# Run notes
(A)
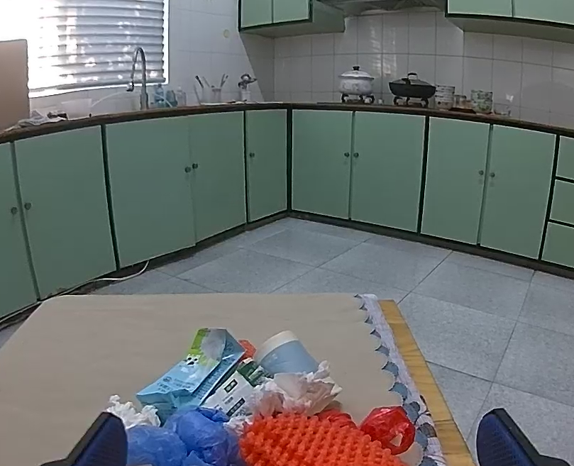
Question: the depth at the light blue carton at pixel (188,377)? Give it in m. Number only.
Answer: 0.40

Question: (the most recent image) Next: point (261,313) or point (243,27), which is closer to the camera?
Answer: point (261,313)

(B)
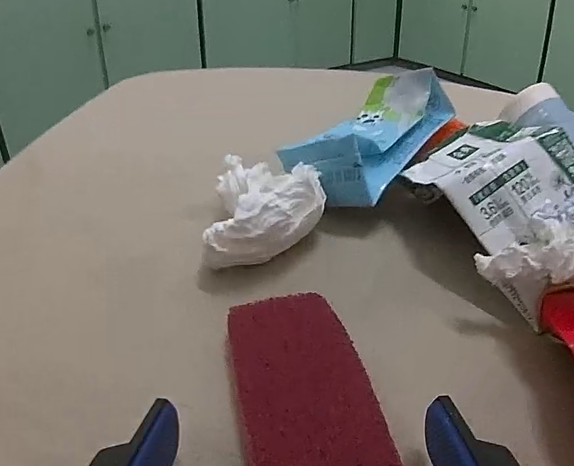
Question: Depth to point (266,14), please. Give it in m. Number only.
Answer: 1.74

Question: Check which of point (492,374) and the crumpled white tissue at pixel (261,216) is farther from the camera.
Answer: crumpled white tissue at pixel (261,216)

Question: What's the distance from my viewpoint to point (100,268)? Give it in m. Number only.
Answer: 0.20

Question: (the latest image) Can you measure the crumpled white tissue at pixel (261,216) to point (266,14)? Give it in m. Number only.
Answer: 1.84

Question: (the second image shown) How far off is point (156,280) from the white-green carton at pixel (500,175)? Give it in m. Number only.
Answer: 0.16

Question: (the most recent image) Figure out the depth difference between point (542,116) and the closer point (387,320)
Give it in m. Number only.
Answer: 0.03

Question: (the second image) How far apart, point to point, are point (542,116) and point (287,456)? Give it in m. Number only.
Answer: 0.20

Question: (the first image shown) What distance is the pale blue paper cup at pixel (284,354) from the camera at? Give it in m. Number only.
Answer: 0.38

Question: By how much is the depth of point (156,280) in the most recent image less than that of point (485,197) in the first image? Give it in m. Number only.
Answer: 1.92

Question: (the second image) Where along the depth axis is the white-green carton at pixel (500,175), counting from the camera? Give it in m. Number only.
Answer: 0.17

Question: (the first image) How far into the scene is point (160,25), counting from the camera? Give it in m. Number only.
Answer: 2.42

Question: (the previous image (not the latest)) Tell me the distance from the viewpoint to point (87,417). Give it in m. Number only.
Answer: 0.37

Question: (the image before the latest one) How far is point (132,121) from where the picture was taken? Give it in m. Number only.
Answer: 1.84

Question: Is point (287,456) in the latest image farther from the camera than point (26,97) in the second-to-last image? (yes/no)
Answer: No.

